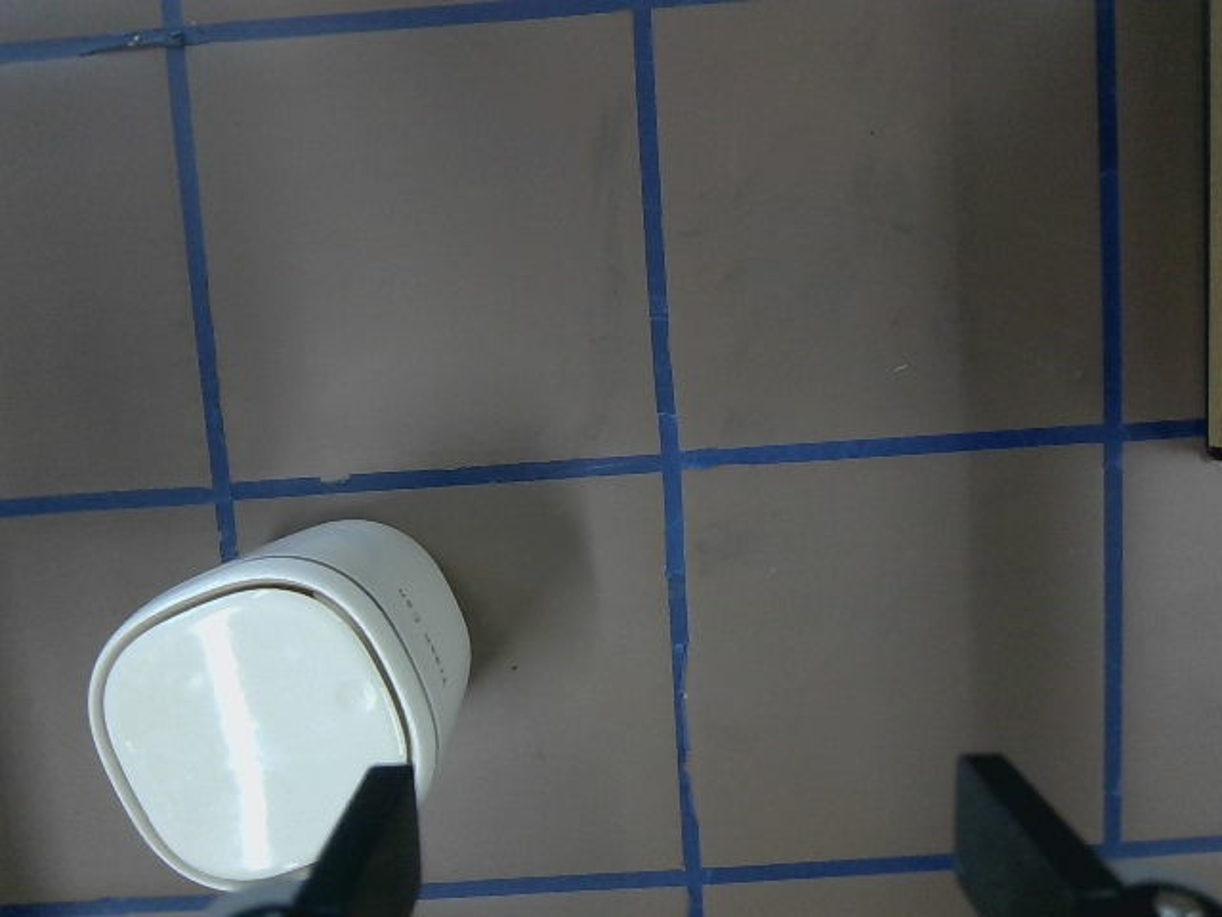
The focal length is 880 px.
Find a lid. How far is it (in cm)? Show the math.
Location: (249, 707)
Endpoints: (128, 795), (377, 671)
Size in the image = √((377 − 128)² + (795 − 671)²) = 278 px
Real size ≈ 11.7 cm
Distance from the camera = focal length × real size / size in the image = 880 × 11.7 / 278 = 37.0 cm
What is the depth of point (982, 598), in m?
0.482
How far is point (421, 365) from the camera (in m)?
0.471
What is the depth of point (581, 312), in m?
0.466
